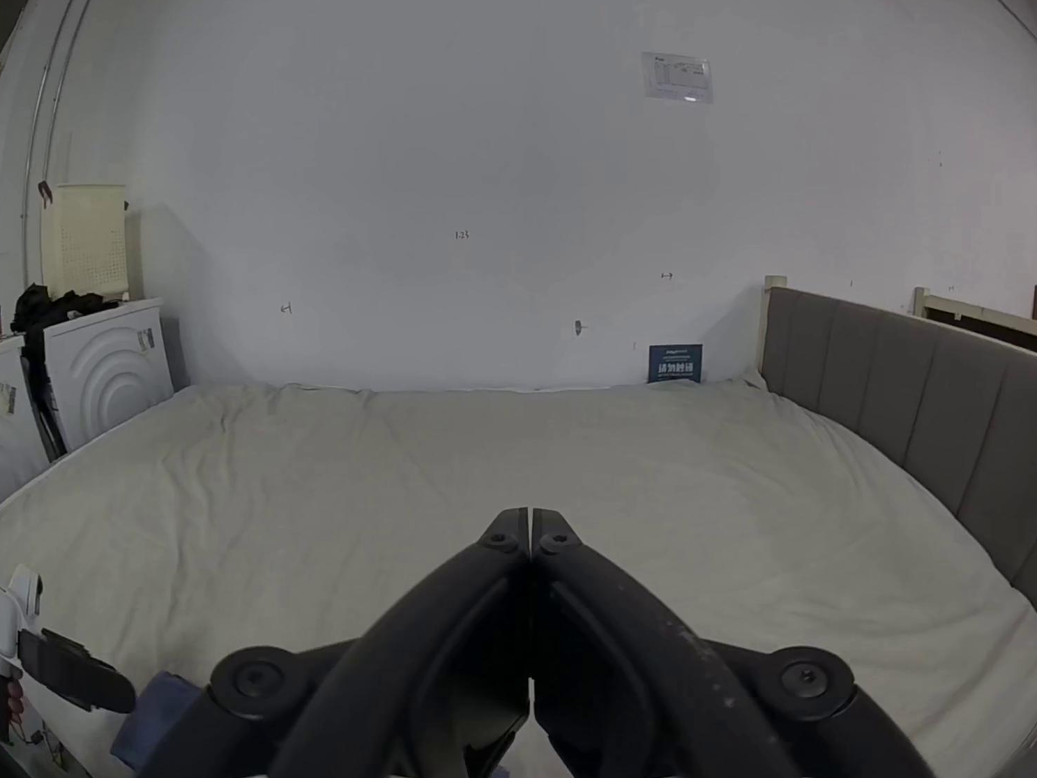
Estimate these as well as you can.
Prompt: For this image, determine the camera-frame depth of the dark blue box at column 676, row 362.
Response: 120.6 centimeters

